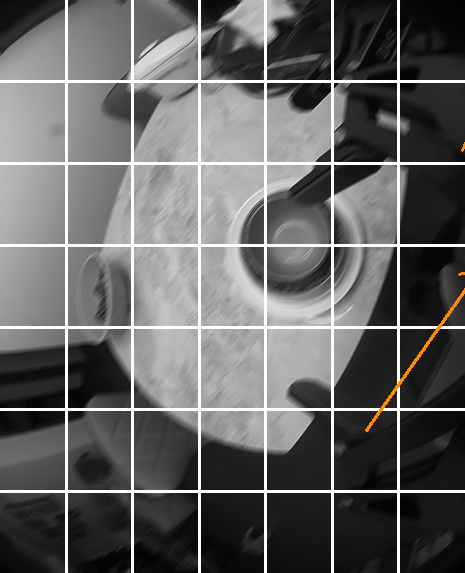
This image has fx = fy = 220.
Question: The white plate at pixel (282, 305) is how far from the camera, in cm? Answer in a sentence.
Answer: It's roughly 32.9 centimeters from the lens.

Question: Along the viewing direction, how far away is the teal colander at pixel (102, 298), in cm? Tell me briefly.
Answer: 62.9 centimeters.

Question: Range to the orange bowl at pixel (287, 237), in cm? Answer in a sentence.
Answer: I'd say 29.4 centimeters.

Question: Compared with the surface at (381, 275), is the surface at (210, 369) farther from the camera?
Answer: yes

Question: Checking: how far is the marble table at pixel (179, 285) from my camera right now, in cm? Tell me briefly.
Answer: 47.2 centimeters, roughly.

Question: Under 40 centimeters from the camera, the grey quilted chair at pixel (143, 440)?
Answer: no

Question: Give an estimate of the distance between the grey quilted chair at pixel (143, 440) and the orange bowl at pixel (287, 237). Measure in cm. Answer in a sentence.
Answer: I'd say 76.0 centimeters.

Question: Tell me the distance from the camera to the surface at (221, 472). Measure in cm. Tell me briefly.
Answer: Roughly 137.8 centimeters from the viewpoint.

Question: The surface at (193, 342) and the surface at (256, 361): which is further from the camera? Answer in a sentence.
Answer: The surface at (193, 342) is deeper.

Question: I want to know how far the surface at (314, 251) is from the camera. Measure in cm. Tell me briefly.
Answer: Somewhere near 27.4 centimeters.

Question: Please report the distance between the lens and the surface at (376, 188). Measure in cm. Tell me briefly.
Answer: Close to 26.5 centimeters.

